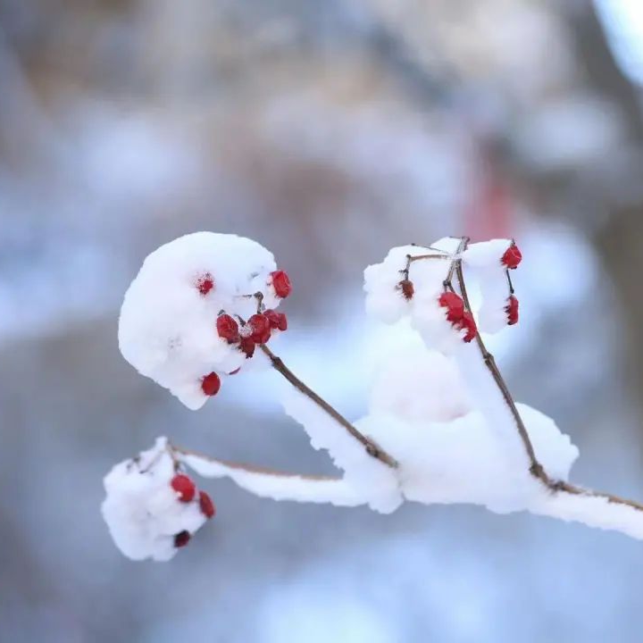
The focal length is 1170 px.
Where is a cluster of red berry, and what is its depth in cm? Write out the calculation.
Position in the image: (249, 327)
Edges: (202, 391), (284, 271)
Size in pixels = √((284 - 202)² + (391 - 271)²) = 145 px
Physical size ≈ 5.0 cm
Distance = focal length × physical size / size in pixels = 1170 × 5.0 / 145 = 40.3 cm
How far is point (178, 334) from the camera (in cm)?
39.4
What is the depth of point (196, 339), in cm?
39.4
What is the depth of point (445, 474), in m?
0.458
